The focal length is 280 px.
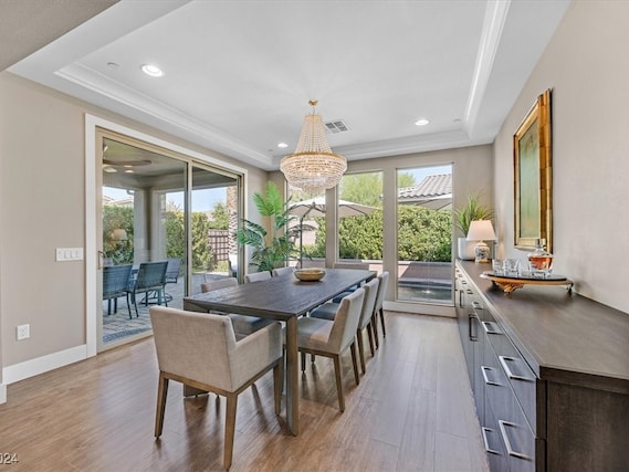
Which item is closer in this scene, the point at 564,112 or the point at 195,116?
the point at 564,112

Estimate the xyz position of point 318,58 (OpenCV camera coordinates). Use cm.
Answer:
(3, -154, 246)

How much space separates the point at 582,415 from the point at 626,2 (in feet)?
5.52

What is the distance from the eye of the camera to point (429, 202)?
4.76 m

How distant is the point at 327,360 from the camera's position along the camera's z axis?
9.44 ft

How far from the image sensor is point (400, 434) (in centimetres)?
179

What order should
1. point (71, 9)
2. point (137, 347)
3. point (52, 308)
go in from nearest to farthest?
point (71, 9) < point (52, 308) < point (137, 347)

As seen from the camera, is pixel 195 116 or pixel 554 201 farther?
pixel 195 116

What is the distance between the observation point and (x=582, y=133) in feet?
5.24

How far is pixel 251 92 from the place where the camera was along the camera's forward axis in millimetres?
3052

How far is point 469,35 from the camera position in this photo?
222 centimetres

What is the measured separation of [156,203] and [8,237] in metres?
1.53

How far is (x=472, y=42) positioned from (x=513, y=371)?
8.05 ft

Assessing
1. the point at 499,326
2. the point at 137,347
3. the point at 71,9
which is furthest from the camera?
the point at 137,347

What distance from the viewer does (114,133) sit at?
318 centimetres

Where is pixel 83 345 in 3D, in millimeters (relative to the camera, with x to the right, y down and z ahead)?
(-2372, 1122, 2859)

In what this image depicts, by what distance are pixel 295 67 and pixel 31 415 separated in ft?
11.1

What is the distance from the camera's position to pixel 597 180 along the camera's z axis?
146 cm

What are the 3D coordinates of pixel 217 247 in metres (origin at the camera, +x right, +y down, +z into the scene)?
(-1.68, 0.19, 4.84)

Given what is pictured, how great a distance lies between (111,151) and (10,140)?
0.88m

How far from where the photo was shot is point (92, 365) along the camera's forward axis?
108 inches

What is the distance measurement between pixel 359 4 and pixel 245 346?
7.58 ft

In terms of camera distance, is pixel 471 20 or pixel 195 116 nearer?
pixel 471 20
